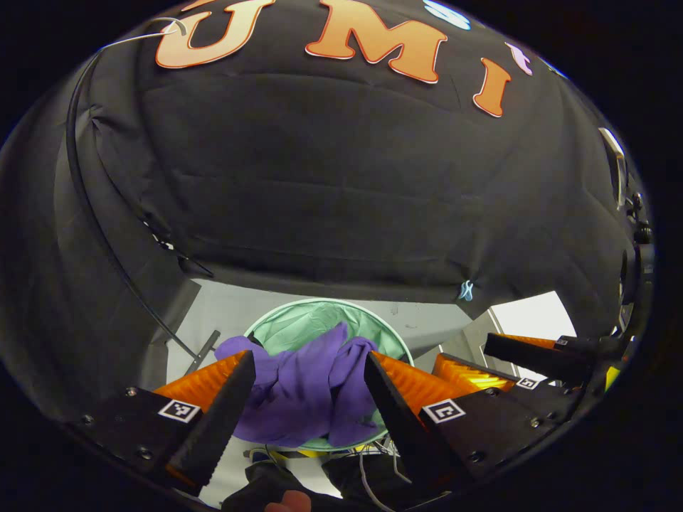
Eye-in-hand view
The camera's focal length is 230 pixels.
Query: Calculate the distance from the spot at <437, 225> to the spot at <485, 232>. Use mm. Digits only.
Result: 241
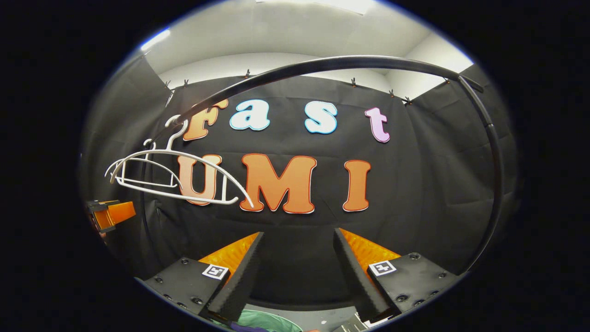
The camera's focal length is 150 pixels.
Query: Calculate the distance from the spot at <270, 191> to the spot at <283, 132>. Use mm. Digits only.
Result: 355
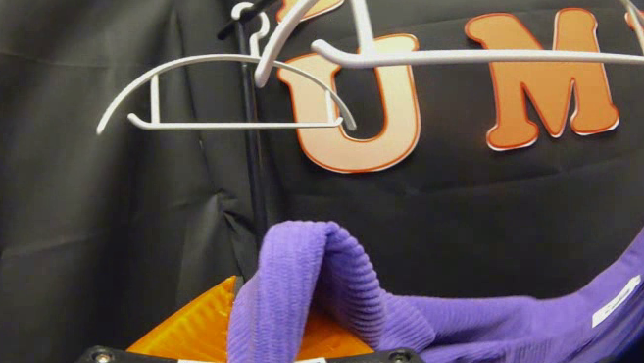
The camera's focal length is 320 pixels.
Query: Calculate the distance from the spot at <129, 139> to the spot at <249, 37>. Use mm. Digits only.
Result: 391
